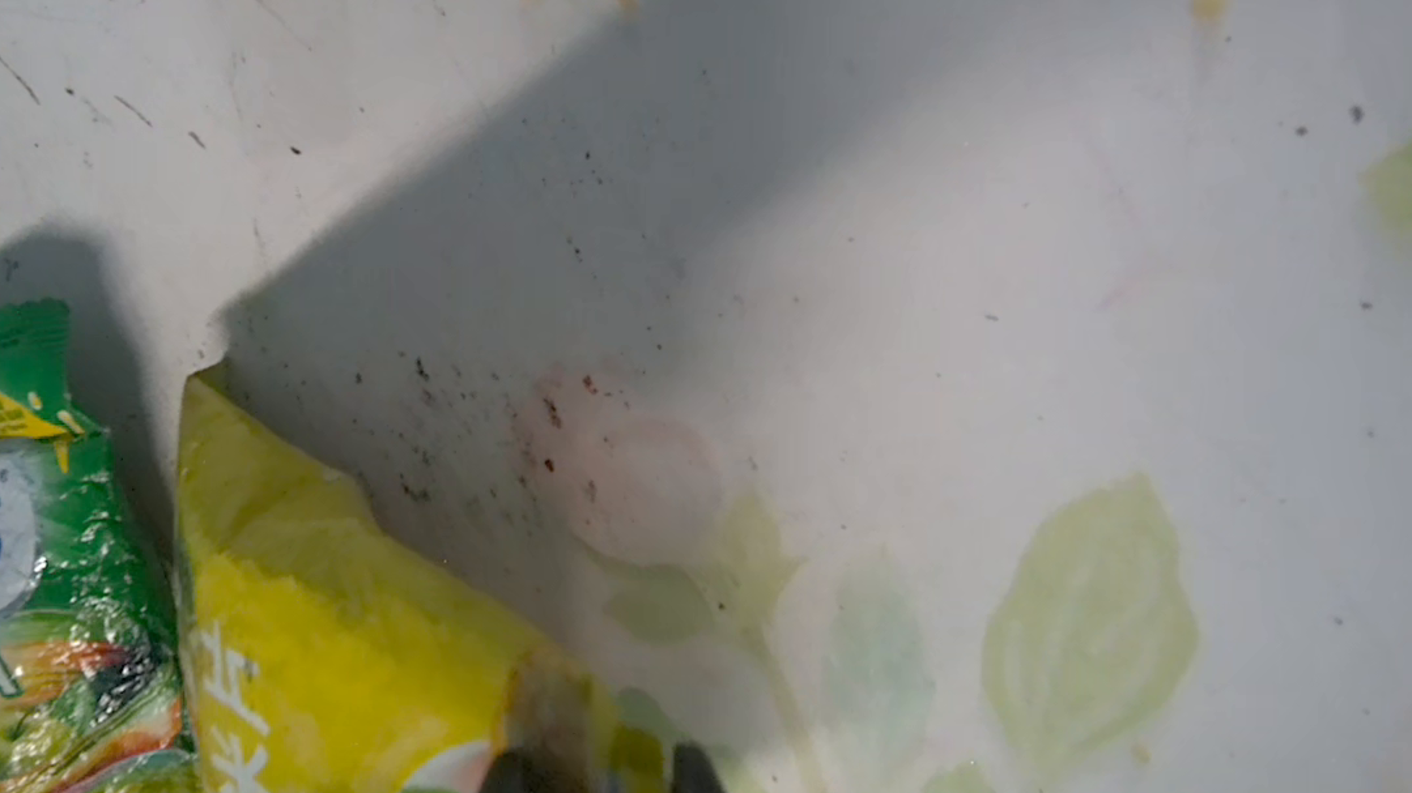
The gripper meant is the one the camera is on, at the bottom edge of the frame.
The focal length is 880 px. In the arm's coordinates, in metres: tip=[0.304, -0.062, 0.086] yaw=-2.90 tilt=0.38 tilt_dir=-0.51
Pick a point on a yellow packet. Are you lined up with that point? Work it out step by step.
Yellow packet: at (370, 677)
Spot straight below the gripper: (582, 788)
Offset right in the image ≈ -0.029 m
Offset up in the image ≈ 0.002 m
Image right, in the arm's axes = (cos(yaw), sin(yaw)) = (cos(-2.90), sin(-2.90)) = (-0.971, -0.239)
Image up, in the arm's axes = (-sin(yaw), cos(yaw)) = (0.239, -0.971)
Move = offset right × image right + offset up × image up = -0.029 × (-0.971, -0.239) + 0.002 × (0.239, -0.971) = (0.029, 0.005) m
New position = tip + move = (0.304, -0.062) + (0.029, 0.005) = (0.333, -0.057) m
Distance to move = √(0.029² + 0.005²) = 0.029 m
Lined up (within 0.02 m)? 0.029 ≥ 0.02, so no
